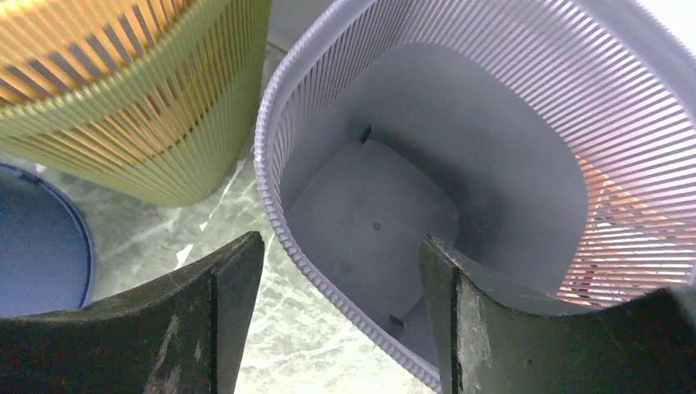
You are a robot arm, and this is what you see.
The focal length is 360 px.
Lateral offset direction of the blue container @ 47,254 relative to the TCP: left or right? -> left
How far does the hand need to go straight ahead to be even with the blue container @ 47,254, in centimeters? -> approximately 8.0 centimeters
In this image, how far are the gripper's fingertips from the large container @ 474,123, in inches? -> approximately 9.5 inches
